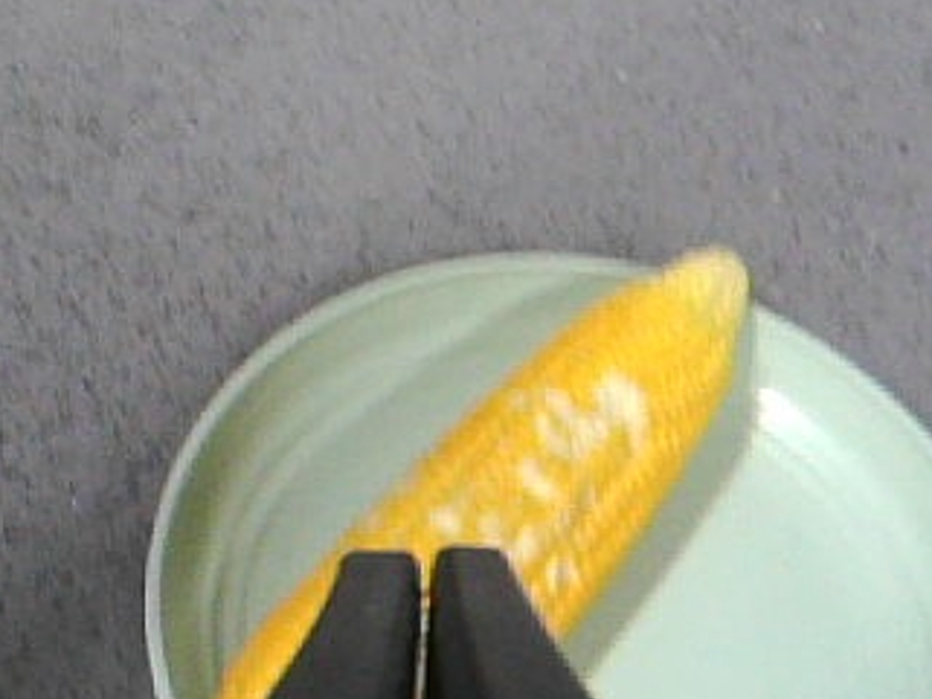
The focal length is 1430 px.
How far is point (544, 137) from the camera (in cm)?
46.1
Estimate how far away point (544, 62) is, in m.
0.49
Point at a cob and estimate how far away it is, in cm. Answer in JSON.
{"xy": [561, 465], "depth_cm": 31.2}
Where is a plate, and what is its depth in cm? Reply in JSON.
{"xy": [808, 648], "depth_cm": 34.1}
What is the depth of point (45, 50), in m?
0.46
